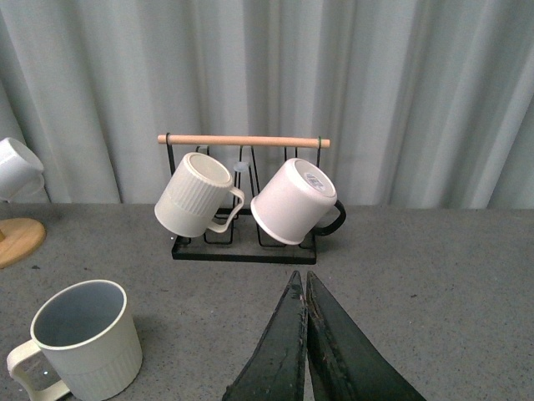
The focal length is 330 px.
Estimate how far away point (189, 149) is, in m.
0.519
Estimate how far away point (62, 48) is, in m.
0.500
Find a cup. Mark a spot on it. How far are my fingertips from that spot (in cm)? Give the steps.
Where the fingertips would meet: at (293, 279), depth ~ 10.0 cm
Cup: at (198, 185), depth ~ 42.5 cm
Ahead = object depth - fingertip depth = 42.5 - 10.0 = 32.5 cm
Right of the fingertips ~ -9.5 cm
Down from the fingertips ~ -4.6 cm
Distance = sqrt(ahead**2 + right**2 + down**2) = sqrt(32.5**2 + (-9.5)**2 + (-4.6)**2) = 34.2 cm
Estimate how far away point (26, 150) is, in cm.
50.8
